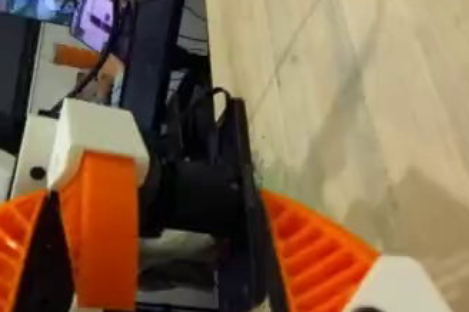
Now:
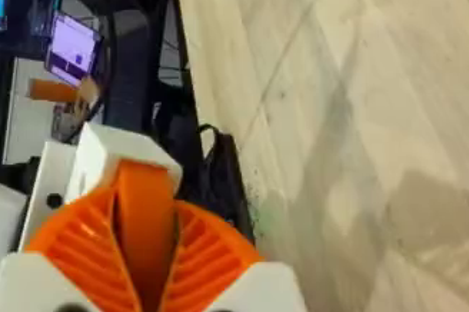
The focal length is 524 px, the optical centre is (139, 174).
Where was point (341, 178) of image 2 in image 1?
[343, 142]
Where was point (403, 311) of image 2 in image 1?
hidden
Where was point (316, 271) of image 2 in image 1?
hidden
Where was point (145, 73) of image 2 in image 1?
[164, 40]
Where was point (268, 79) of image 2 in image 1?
[282, 43]
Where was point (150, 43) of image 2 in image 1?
[172, 10]
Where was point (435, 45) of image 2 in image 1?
[446, 5]
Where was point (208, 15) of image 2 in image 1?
out of view
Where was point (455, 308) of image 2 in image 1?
[441, 270]
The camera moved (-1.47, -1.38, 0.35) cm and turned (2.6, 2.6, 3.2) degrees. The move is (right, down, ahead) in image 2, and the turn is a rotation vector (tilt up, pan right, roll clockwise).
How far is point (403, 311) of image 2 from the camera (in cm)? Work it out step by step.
In image 1: hidden, so can't triangulate
Depth by eye ≈ 26.6 cm
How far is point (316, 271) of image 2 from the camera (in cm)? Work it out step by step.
In image 1: hidden, so can't triangulate
Depth by eye ≈ 33.9 cm
